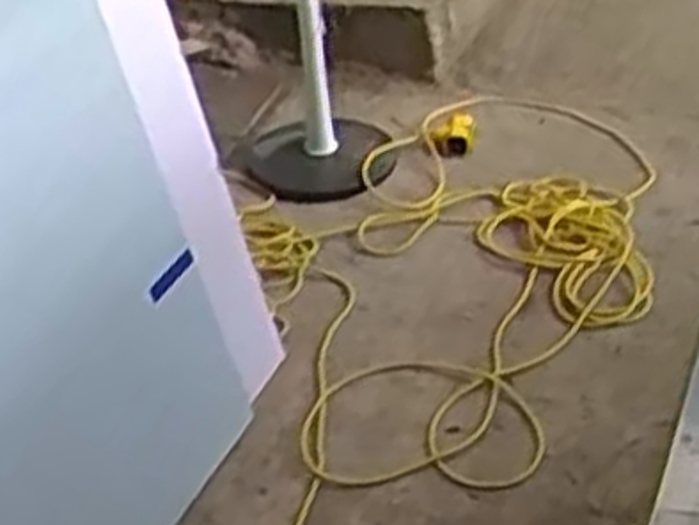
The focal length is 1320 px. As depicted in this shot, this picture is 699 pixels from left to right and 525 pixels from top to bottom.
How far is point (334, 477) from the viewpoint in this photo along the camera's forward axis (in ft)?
5.88

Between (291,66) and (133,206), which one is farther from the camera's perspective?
(291,66)

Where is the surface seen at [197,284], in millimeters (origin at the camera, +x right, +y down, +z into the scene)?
(-198, 30, 1733)

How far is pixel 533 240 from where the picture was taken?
7.534 feet

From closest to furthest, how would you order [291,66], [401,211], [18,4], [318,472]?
1. [18,4]
2. [318,472]
3. [401,211]
4. [291,66]

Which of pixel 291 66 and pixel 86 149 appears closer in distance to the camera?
pixel 86 149

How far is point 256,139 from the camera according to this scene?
2550mm

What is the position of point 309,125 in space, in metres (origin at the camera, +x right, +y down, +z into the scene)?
(-0.073, -0.253, 2.476)

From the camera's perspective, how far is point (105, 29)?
5.136ft

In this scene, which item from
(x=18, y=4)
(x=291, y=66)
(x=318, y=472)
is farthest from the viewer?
(x=291, y=66)

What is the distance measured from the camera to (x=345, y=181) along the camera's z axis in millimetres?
2468

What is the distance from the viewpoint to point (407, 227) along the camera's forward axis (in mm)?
2307

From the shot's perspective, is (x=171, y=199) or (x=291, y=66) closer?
(x=171, y=199)

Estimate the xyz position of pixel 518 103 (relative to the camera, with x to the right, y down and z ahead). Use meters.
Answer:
(0.330, -0.307, 2.578)

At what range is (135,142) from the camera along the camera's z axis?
1622 mm

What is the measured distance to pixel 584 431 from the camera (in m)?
1.83

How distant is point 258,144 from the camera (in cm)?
256.3

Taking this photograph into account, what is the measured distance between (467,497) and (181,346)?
42.7 centimetres

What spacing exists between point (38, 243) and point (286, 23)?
44.45 inches

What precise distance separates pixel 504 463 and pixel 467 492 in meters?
0.08

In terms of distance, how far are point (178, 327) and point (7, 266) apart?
0.23 m

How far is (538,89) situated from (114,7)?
4.088 ft

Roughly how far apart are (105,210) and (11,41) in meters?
0.22
